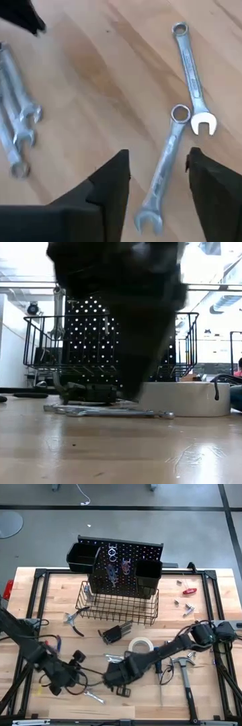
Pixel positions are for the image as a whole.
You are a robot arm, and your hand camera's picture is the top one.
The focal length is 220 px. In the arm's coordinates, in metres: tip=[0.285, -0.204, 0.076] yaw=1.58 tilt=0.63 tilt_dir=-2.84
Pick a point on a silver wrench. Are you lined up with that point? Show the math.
Silver wrench: at (161, 167)
Going straight down, the gripper lands at: (172, 168)
Error right in the image ≈ -0.010 m
Error up in the image ≈ 0.001 m
Image right, in the arm's axes = (cos(yaw), sin(yaw)) = (cos(1.58), sin(1.58)) = (-0.009, 1.000)
Image up, in the arm's axes = (-sin(yaw), cos(yaw)) = (-1.000, -0.009)
Move = error right × image right + error up × image up = -0.010 × (-0.009, 1.000) + 0.001 × (-1.000, -0.009) = (-0.001, -0.010) m
Goal = tip + move = (0.285, -0.204) + (-0.001, -0.010) = (0.284, -0.214) m
Length of the move = √((-0.001)² + (-0.010)²) = 0.010 m
Lined up (within 0.02 m)? 0.010 < 0.02, so yes
